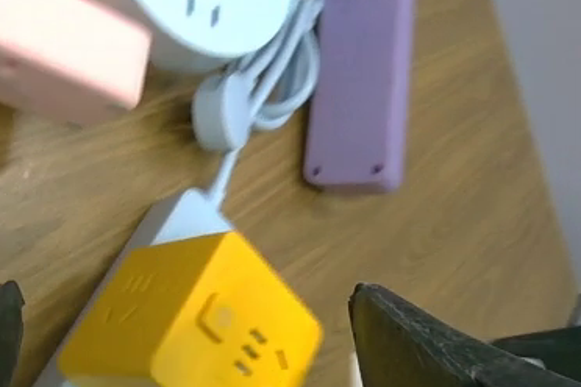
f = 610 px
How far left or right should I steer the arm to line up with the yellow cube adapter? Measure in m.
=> right 0.001 m
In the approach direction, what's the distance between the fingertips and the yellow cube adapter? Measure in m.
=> 0.008 m
